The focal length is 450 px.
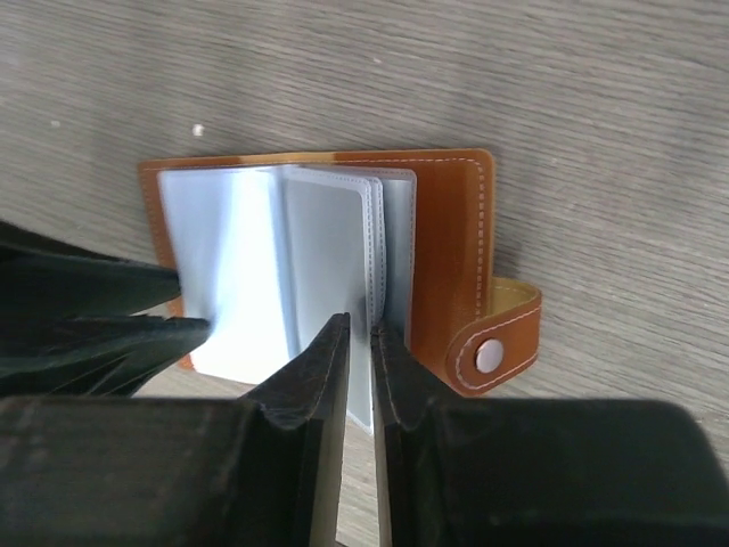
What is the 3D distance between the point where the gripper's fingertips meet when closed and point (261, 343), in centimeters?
5.9

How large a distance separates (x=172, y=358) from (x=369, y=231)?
0.105 meters

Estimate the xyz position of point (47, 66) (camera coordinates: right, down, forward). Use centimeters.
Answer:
(-14.5, -9.4, 20.0)

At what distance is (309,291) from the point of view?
6.63 inches

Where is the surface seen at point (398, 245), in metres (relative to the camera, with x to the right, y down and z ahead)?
(0.011, -0.009, 0.149)

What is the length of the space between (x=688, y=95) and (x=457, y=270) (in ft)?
0.281

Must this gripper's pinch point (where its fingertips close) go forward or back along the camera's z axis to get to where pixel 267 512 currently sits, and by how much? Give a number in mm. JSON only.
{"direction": "back", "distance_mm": 97}

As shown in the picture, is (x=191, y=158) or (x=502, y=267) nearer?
(x=502, y=267)

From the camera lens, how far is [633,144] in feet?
0.457

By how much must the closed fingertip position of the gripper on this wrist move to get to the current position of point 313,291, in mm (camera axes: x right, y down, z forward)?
(-17, -11, 18)

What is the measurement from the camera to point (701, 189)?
138 millimetres

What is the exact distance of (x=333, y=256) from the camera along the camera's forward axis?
0.514ft

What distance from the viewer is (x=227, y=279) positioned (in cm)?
18.5

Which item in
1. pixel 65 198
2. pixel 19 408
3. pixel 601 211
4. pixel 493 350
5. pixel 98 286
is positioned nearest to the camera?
pixel 19 408

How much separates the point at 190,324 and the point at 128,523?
0.552ft

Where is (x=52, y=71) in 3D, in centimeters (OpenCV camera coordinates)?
(-14.2, -9.1, 20.0)

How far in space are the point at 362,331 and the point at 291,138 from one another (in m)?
0.080

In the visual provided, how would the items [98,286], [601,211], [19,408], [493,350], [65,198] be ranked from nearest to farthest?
[19,408]
[493,350]
[601,211]
[98,286]
[65,198]

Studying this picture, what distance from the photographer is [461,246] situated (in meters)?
0.147

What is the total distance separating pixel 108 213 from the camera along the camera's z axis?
21.6 centimetres

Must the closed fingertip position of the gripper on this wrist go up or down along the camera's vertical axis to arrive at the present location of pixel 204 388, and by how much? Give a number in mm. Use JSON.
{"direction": "down", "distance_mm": 42}

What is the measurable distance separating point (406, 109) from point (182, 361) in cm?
16.0

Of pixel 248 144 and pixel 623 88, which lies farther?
pixel 248 144

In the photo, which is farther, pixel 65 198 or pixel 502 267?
pixel 65 198

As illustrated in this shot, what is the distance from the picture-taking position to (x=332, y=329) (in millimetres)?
129

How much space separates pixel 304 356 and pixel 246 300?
0.086 meters

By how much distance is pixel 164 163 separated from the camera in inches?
7.69
